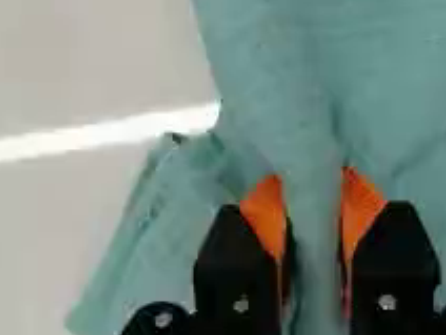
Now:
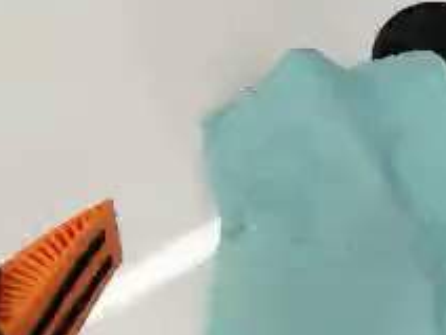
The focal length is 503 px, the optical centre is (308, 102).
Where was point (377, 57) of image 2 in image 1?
out of view
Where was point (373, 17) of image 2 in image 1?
out of view
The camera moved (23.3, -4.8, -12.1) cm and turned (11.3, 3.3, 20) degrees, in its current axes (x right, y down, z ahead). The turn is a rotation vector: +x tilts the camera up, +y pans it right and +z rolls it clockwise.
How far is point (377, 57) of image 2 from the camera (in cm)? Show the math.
Match in image 1: out of view, so can't triangulate
Depth: about 35.0 cm
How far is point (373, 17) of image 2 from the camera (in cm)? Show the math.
Match in image 1: out of view, so can't triangulate
Depth: about 36.5 cm
